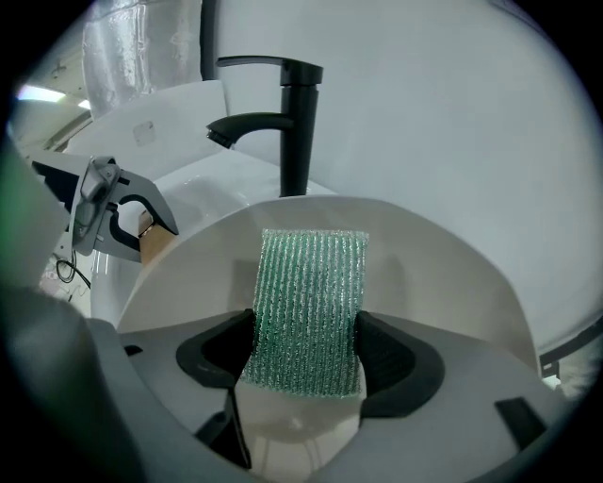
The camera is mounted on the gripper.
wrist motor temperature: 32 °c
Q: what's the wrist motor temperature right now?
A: the wrist motor is at 32 °c.
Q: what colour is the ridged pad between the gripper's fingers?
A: green with silvery stripes
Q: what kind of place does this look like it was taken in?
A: it looks like a washing area with a white basin and a tap.
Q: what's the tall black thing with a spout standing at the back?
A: it's a tap with a lever on top.
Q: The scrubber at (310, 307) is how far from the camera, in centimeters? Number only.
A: 8.4
